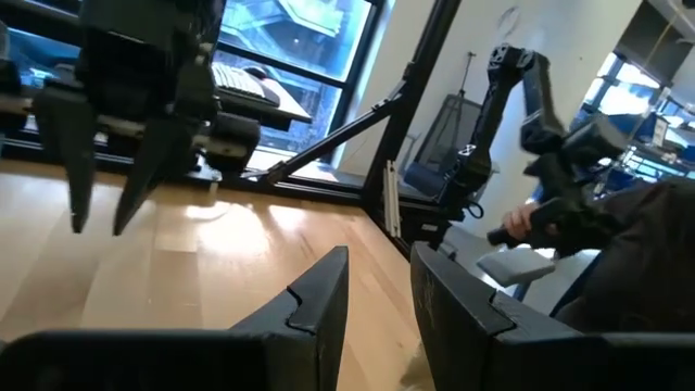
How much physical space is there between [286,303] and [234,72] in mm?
1258

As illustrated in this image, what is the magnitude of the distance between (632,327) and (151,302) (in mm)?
618

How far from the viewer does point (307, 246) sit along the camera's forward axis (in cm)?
52.1

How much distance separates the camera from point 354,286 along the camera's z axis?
0.47 meters

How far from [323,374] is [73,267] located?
0.38m

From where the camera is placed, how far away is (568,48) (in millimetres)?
2827

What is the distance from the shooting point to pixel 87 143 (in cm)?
22.4

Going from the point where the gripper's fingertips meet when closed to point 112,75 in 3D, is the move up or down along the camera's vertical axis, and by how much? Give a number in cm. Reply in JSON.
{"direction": "up", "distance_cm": 10.1}

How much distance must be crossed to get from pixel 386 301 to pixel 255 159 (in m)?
0.41

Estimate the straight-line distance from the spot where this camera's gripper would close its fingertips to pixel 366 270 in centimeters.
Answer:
41.2

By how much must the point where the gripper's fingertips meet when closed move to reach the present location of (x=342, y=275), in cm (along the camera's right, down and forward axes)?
(-1.2, -0.1, -2.6)

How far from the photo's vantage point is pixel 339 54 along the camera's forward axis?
3140 millimetres

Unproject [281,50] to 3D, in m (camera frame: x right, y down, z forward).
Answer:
(-0.592, -1.283, 3.012)

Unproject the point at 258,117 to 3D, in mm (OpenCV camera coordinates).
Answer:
(-261, -233, 1000)

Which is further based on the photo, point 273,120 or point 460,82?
point 460,82

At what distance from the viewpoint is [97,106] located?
23.7 centimetres

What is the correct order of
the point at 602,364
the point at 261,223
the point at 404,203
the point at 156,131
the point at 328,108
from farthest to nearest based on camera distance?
the point at 328,108, the point at 404,203, the point at 261,223, the point at 156,131, the point at 602,364

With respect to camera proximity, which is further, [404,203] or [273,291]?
[404,203]

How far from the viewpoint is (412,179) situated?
7.940ft

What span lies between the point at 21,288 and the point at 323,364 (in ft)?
1.20

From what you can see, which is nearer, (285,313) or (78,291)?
(285,313)

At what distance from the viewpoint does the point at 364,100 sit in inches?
118.84

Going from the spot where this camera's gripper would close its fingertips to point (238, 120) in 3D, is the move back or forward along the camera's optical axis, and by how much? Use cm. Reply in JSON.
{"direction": "forward", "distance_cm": 16.8}

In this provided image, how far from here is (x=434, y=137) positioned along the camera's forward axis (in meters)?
2.60

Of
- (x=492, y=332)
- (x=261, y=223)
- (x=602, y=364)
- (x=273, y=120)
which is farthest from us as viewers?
(x=273, y=120)

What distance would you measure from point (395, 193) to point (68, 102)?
535 mm

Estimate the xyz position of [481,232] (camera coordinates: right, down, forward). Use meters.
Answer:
(1.128, 0.286, 3.028)
